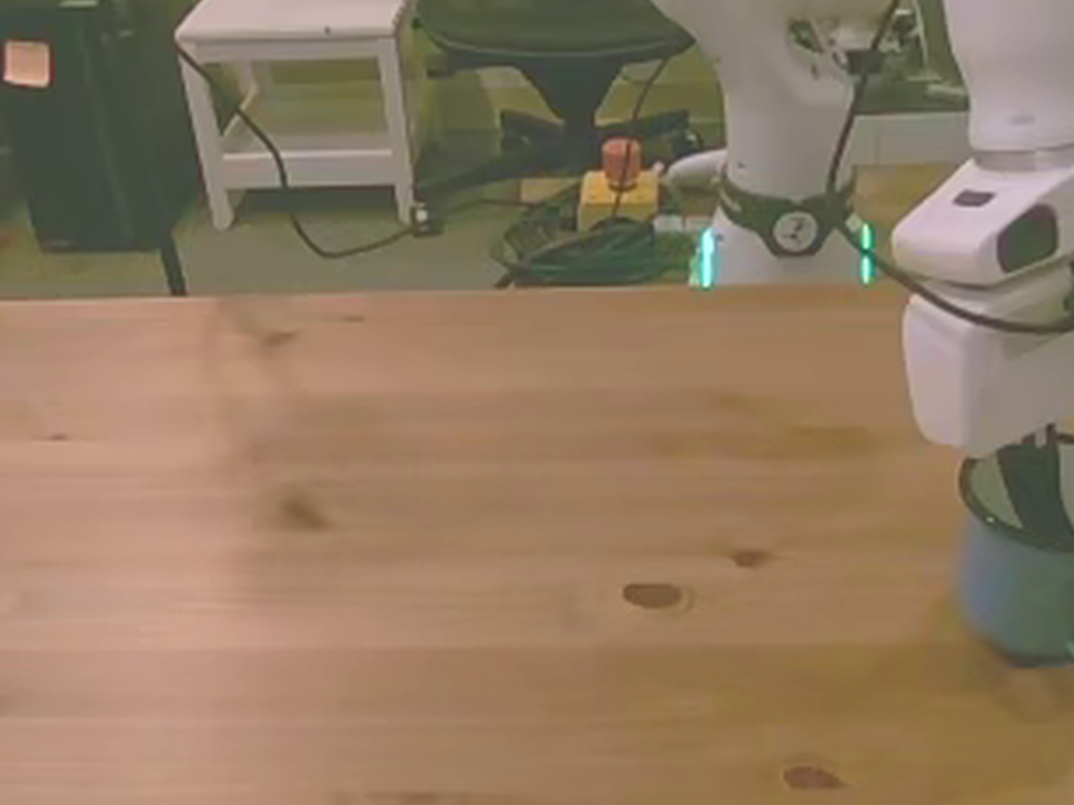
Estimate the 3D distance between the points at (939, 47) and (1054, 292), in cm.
12.9
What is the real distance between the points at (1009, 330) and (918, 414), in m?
0.055
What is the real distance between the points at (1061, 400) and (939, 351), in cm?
7.0
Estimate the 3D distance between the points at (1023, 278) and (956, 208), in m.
0.043
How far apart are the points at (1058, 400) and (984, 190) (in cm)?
10.2
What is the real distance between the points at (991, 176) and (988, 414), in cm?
10.5
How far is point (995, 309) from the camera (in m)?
0.598
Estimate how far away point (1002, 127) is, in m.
0.598
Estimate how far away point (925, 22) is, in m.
0.651
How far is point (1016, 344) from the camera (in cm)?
61.1
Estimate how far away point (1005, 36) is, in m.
0.577
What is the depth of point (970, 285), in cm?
59.4
